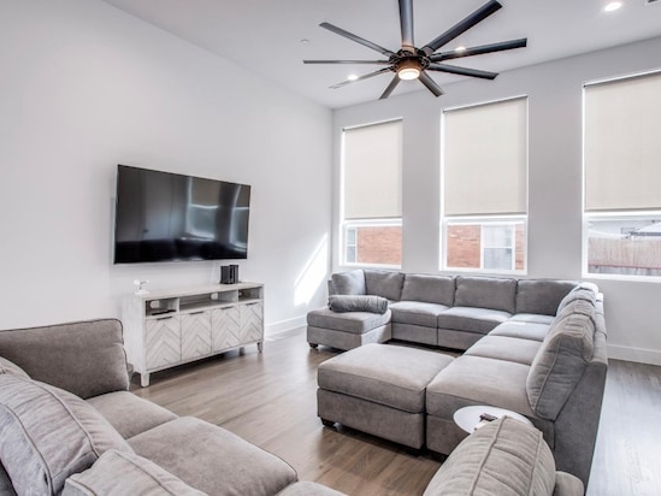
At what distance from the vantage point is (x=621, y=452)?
8.13 ft

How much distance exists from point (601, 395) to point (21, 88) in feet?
14.7

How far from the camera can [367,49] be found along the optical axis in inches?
177

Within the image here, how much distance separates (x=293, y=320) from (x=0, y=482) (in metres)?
4.95

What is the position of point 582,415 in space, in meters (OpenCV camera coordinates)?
(1.24, 0.83, 1.95)

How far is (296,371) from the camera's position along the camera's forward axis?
13.1 ft

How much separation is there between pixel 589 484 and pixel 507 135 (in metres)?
4.16

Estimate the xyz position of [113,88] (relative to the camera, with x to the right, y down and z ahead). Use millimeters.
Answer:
(-2066, -1519, 3791)

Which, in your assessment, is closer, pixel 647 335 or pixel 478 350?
pixel 478 350

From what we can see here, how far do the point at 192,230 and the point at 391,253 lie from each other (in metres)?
3.10

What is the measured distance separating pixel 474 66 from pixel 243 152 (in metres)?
3.08

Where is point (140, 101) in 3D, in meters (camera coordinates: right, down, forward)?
(-1.92, -1.47, 4.01)

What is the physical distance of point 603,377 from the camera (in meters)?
1.89

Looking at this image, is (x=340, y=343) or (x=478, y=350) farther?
(x=340, y=343)

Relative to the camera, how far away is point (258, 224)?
211 inches

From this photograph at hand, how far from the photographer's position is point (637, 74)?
4315mm

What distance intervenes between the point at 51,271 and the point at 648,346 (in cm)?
594

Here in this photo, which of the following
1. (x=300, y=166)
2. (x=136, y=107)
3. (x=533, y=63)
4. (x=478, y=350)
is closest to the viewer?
(x=478, y=350)

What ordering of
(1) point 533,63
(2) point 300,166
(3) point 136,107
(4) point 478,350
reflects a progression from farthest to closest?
(2) point 300,166
(1) point 533,63
(3) point 136,107
(4) point 478,350

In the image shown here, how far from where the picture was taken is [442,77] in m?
5.25

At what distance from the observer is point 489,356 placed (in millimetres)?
2894

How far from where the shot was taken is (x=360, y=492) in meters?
2.08

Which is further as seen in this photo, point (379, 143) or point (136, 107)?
point (379, 143)
